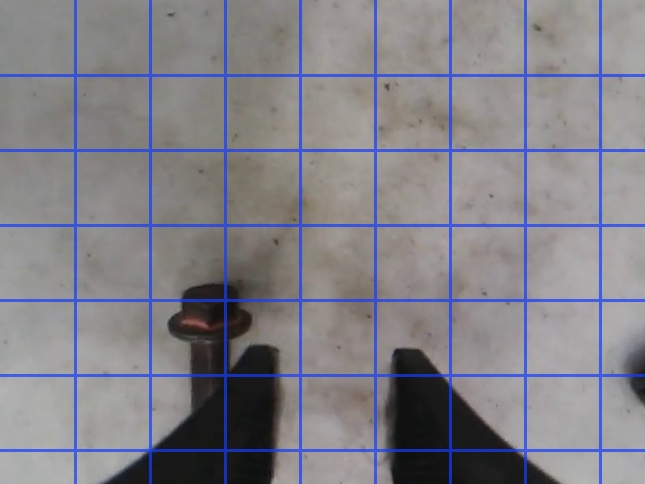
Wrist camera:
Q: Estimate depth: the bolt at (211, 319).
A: 138 mm.
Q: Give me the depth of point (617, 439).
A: 176 mm.
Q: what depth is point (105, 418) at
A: 153 mm.
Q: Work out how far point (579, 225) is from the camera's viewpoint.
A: 162 mm.
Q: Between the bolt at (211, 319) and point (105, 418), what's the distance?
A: 45 mm.
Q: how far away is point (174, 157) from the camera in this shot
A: 144 mm.
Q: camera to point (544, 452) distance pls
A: 174 mm.
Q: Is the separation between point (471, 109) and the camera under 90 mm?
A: No.
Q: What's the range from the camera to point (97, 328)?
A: 149 mm.
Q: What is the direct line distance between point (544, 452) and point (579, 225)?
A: 70 mm.
